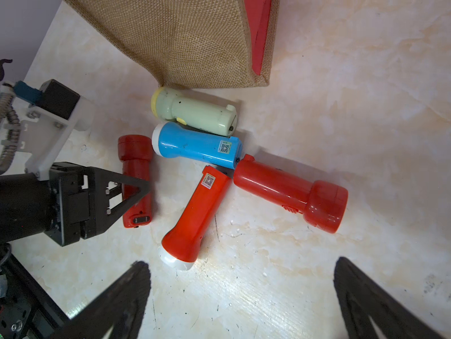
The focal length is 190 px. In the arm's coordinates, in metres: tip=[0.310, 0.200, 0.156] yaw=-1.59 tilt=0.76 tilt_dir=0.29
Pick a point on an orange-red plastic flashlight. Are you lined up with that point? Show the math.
Orange-red plastic flashlight: at (194, 214)
Going straight down, the gripper lands at: (276, 239)
Gap right in the picture ≈ -0.093 m
Gap up in the picture ≈ 0.027 m
Picture right, in the arm's axes = (cos(yaw), sin(yaw)) = (cos(-1.59), sin(-1.59)) = (-0.019, -1.000)
Picture up, in the arm's axes = (-sin(yaw), cos(yaw)) = (1.000, -0.019)
Move = gap right × picture right + gap up × picture up = -0.093 × (-0.019, -1.000) + 0.027 × (1.000, -0.019) = (0.029, 0.092) m
New position = tip + move = (0.310, 0.200) + (0.029, 0.092) = (0.339, 0.292) m
Distance to move = √(0.029² + 0.092²) = 0.096 m
Lined up (within 0.02 m)? 0.096 ≥ 0.02, so no
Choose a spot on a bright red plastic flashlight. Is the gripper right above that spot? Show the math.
Bright red plastic flashlight: at (288, 190)
Going straight down, the gripper lands at: (276, 239)
Gap right in the picture ≈ 0.019 m
Gap up in the picture ≈ 0.050 m
Picture right, in the arm's axes = (cos(yaw), sin(yaw)) = (cos(-1.59), sin(-1.59)) = (-0.019, -1.000)
Picture up, in the arm's axes = (-sin(yaw), cos(yaw)) = (1.000, -0.019)
Move = gap right × picture right + gap up × picture up = 0.019 × (-0.019, -1.000) + 0.050 × (1.000, -0.019) = (0.050, -0.020) m
New position = tip + move = (0.310, 0.200) + (0.050, -0.020) = (0.360, 0.180) m
Distance to move = √(0.050² + (-0.020)²) = 0.054 m
Lined up (within 0.02 m)? 0.054 ≥ 0.02, so no
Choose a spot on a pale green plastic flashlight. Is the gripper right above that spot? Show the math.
Pale green plastic flashlight: at (194, 113)
Going straight down, the gripper lands at: (276, 239)
Gap right in the picture ≈ -0.097 m
Gap up in the picture ≈ 0.149 m
Picture right, in the arm's axes = (cos(yaw), sin(yaw)) = (cos(-1.59), sin(-1.59)) = (-0.019, -1.000)
Picture up, in the arm's axes = (-sin(yaw), cos(yaw)) = (1.000, -0.019)
Move = gap right × picture right + gap up × picture up = -0.097 × (-0.019, -1.000) + 0.149 × (1.000, -0.019) = (0.151, 0.094) m
New position = tip + move = (0.310, 0.200) + (0.151, 0.094) = (0.461, 0.294) m
Distance to move = √(0.151² + 0.094²) = 0.178 m
Lined up (within 0.02 m)? 0.178 ≥ 0.02, so no
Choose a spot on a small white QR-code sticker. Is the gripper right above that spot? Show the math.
Small white QR-code sticker: at (209, 180)
Going straight down, the gripper lands at: (276, 239)
Gap right in the picture ≈ -0.075 m
Gap up in the picture ≈ 0.065 m
Picture right, in the arm's axes = (cos(yaw), sin(yaw)) = (cos(-1.59), sin(-1.59)) = (-0.019, -1.000)
Picture up, in the arm's axes = (-sin(yaw), cos(yaw)) = (1.000, -0.019)
Move = gap right × picture right + gap up × picture up = -0.075 × (-0.019, -1.000) + 0.065 × (1.000, -0.019) = (0.066, 0.074) m
New position = tip + move = (0.310, 0.200) + (0.066, 0.074) = (0.376, 0.274) m
Distance to move = √(0.066² + 0.074²) = 0.099 m
Lined up (within 0.02 m)? 0.099 ≥ 0.02, so no
